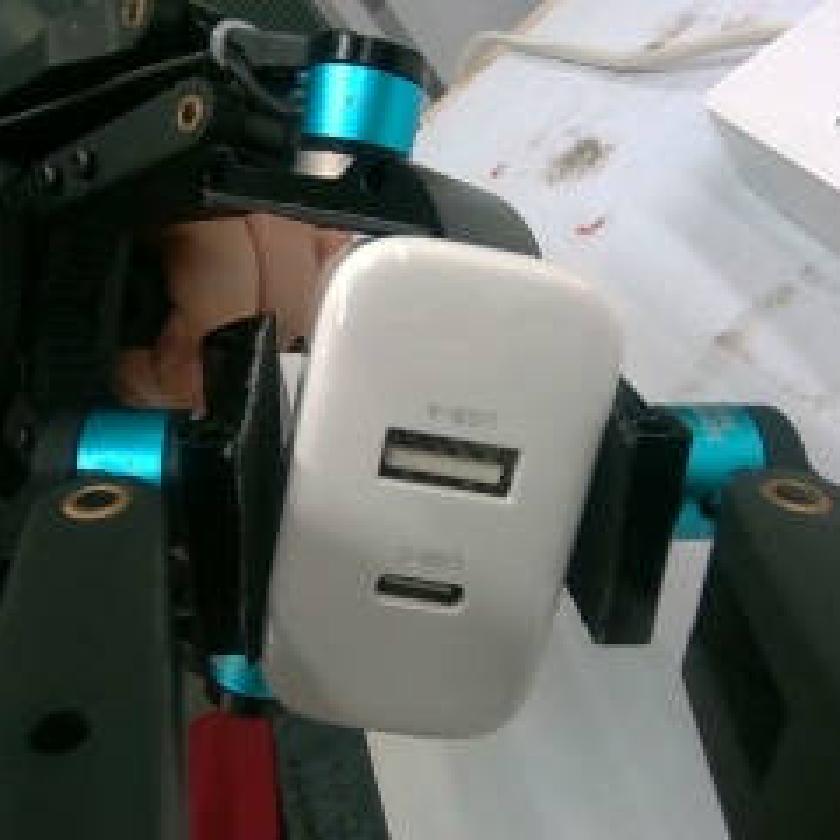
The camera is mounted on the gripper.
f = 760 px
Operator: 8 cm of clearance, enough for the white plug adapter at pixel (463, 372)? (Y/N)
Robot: Y
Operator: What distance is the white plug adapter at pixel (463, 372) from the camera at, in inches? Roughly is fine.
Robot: Around 3 in.
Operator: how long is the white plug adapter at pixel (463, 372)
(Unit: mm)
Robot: 62 mm end to end.
